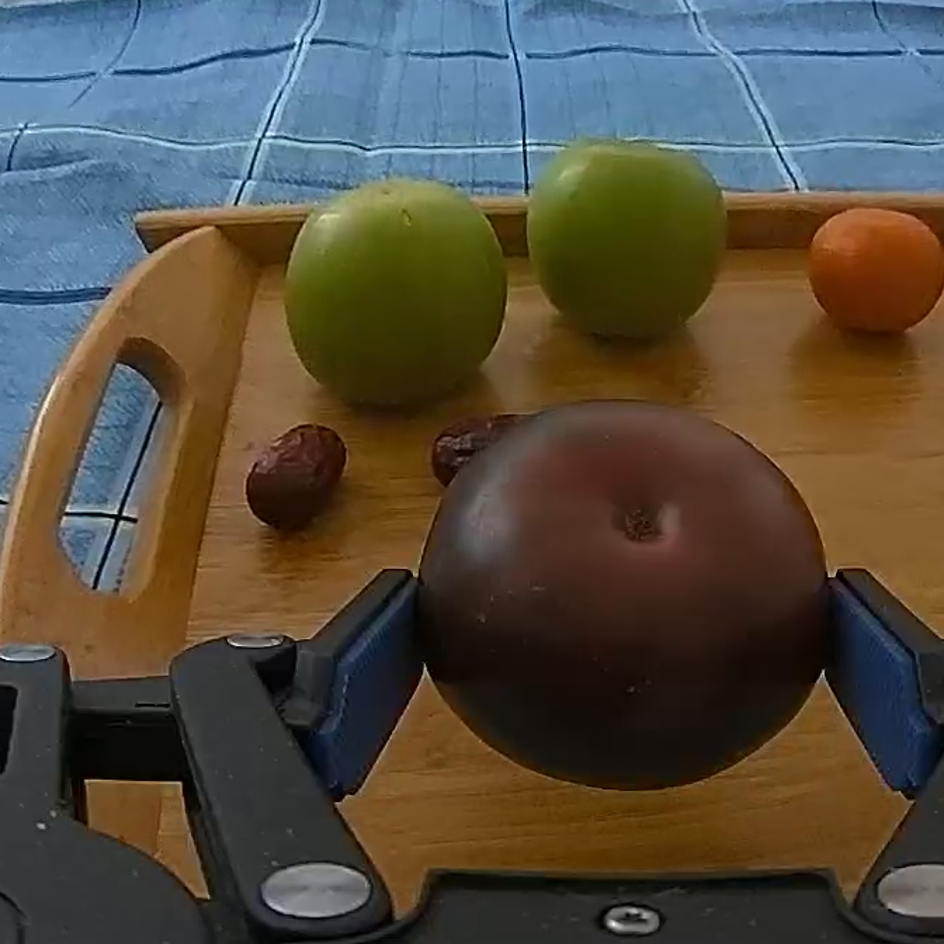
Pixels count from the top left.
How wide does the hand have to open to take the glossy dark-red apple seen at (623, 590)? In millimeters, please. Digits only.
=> 56
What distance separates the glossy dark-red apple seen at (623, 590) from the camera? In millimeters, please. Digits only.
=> 129
